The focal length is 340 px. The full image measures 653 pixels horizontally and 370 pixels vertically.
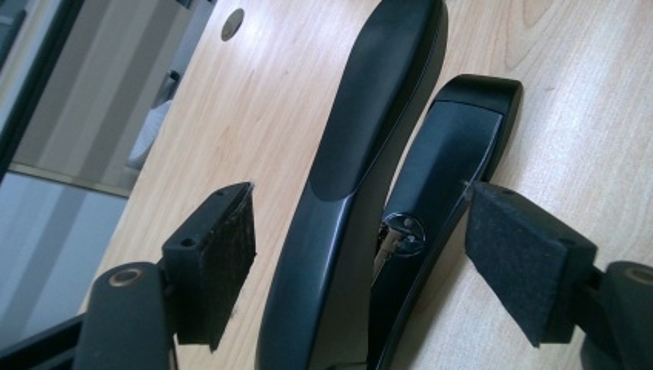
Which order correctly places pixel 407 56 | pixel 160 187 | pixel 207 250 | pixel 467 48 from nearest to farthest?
pixel 207 250 → pixel 407 56 → pixel 467 48 → pixel 160 187

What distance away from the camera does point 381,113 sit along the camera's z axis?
0.127m

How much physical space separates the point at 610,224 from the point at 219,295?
0.563ft

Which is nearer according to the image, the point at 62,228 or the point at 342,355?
the point at 342,355

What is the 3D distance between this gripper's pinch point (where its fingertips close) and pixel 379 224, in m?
0.036

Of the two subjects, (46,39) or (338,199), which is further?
(46,39)

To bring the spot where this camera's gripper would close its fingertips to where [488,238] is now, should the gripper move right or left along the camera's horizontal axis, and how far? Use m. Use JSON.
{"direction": "right", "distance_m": 0.035}

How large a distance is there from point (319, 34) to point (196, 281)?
0.306 meters

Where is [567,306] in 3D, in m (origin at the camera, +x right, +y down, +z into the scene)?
(0.050, 0.025, 0.069)

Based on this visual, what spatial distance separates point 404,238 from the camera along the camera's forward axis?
0.193 metres

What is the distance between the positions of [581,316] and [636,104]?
148 mm

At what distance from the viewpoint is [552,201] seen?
0.168m

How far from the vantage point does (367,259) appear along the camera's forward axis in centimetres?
14.6

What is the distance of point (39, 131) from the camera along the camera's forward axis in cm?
116.7

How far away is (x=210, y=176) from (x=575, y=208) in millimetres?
333

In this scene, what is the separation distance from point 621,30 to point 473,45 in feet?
0.244

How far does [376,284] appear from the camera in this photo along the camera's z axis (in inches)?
7.59

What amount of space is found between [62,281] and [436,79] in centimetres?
156.8

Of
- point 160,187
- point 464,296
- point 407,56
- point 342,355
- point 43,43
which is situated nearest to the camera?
point 407,56

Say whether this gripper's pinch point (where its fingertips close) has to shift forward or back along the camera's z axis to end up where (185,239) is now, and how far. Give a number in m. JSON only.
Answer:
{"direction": "back", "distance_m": 0.042}

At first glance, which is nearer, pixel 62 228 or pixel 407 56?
pixel 407 56

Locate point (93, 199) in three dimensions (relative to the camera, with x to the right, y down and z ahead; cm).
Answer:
(-88.9, 5.7, 126.0)

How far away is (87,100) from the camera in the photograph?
1.257 meters

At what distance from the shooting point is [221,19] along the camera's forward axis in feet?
1.587

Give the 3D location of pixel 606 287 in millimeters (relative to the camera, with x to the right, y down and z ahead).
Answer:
(51, 19, 61)

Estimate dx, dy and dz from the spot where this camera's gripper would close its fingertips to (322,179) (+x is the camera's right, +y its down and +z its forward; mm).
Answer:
(-11, -10, 25)

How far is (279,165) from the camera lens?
309 millimetres
